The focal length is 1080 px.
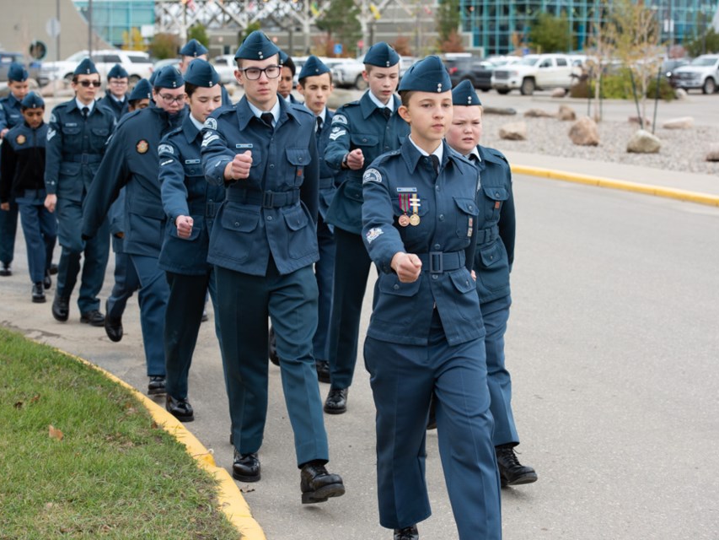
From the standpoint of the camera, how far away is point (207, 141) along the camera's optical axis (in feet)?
17.8

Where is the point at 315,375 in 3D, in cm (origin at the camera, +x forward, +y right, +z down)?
(546, -22, 53)

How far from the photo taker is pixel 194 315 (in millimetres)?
6576

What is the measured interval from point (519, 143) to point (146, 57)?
3447cm

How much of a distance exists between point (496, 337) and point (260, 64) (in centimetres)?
180

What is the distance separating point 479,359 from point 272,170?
1.63 m

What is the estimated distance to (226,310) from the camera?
5616mm

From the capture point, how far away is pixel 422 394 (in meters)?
4.48

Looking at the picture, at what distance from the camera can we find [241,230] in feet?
17.8

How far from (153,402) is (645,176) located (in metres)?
13.8

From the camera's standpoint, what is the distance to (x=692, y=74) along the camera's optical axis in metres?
50.5

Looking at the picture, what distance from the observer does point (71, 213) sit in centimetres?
933

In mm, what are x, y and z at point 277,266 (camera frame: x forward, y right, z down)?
(5386, -407, -19)

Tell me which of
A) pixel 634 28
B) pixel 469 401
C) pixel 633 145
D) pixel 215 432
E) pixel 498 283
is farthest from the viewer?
pixel 634 28

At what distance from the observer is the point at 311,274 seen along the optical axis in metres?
5.59

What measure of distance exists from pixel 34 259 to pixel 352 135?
15.1ft

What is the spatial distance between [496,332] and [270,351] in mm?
3037

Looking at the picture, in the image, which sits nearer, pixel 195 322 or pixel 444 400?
pixel 444 400

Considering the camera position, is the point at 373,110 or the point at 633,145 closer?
the point at 373,110

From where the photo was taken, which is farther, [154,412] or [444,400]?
[154,412]

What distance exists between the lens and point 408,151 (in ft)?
14.9

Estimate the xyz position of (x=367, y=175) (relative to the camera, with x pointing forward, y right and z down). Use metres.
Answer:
(4.53, 0.04, -0.39)

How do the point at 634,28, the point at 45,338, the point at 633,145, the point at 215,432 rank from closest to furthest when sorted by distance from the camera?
the point at 215,432, the point at 45,338, the point at 633,145, the point at 634,28
